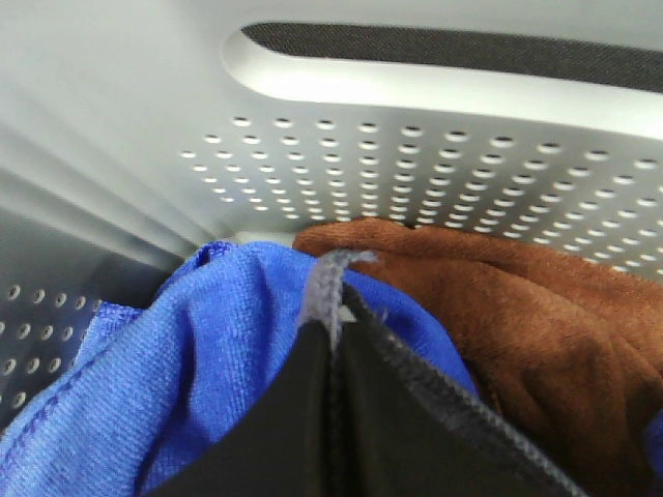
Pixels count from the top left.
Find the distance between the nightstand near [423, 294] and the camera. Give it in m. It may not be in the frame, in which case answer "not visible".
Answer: not visible
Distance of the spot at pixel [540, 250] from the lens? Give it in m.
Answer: Around 0.183 m
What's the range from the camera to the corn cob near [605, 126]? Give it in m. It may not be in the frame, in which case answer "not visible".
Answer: not visible
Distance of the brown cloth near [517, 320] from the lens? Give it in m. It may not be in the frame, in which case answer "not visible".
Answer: Around 0.178 m
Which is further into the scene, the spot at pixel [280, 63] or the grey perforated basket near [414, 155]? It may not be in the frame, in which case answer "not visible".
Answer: The grey perforated basket near [414, 155]
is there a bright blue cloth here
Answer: Yes
